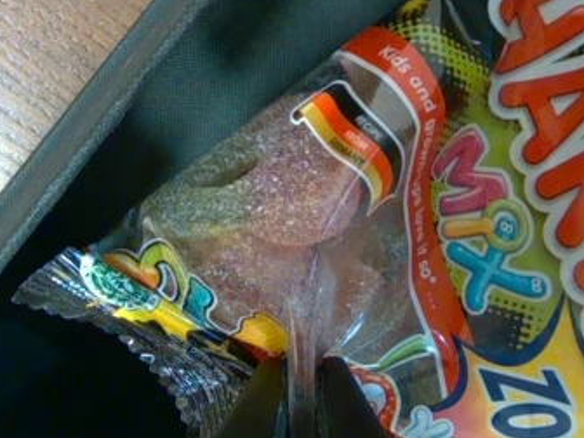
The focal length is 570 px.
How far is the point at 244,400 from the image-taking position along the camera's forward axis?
7.8 centimetres

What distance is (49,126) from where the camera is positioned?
0.509 ft

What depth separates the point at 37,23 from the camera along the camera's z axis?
146mm

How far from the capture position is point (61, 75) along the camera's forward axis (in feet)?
0.499

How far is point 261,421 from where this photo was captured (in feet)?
0.236

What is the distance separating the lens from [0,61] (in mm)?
147

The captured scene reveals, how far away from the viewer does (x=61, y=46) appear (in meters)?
0.149

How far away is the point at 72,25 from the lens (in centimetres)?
14.9

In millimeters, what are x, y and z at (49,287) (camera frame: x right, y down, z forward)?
(-53, 15, 124)

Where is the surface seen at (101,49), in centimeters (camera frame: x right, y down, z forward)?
(-5.2, -4.6, 15.2)

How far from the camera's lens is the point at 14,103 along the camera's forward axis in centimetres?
15.1
